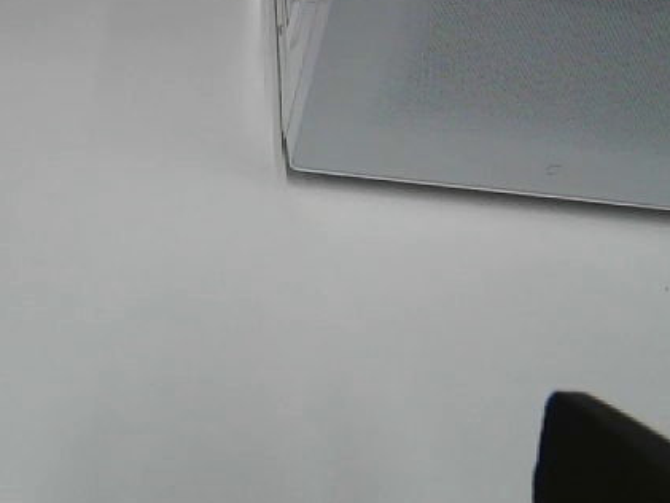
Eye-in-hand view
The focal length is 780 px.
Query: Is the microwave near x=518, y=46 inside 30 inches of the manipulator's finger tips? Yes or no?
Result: Yes.
